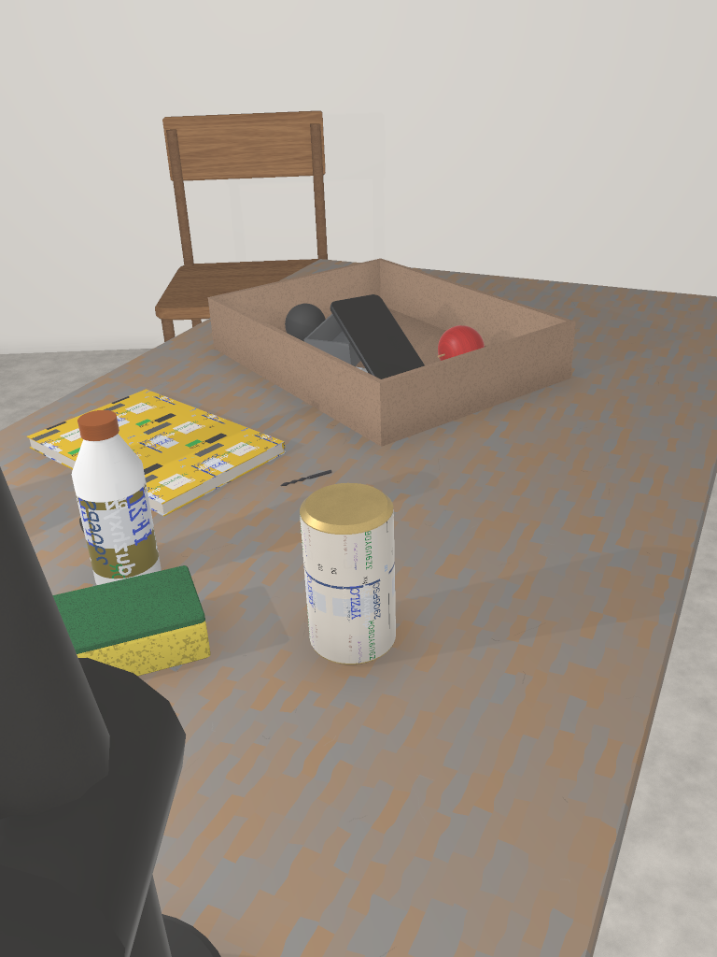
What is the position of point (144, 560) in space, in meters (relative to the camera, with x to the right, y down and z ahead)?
(-0.180, 0.069, 0.725)

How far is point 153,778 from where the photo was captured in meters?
0.326

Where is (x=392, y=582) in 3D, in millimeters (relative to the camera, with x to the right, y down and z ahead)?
(25, 75, 625)

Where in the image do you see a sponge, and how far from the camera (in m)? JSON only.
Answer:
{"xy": [138, 621], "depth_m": 0.630}

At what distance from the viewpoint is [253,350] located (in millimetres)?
1136

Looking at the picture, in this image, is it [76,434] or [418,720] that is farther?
[76,434]

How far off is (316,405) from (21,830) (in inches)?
31.29

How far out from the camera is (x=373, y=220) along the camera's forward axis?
2987 millimetres

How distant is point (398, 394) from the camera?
935 mm

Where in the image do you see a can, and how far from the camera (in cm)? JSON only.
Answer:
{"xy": [349, 572], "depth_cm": 59.5}

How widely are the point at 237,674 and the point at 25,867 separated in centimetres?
37.1

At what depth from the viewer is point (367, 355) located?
1060 mm

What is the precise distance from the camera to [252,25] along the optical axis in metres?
2.694

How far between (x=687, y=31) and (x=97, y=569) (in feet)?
9.134

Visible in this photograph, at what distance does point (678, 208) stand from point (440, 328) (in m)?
2.101

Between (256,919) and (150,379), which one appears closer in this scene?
(256,919)

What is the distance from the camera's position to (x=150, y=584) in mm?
670

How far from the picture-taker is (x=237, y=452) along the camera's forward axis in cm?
91.7

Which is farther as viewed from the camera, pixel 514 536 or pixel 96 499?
pixel 514 536
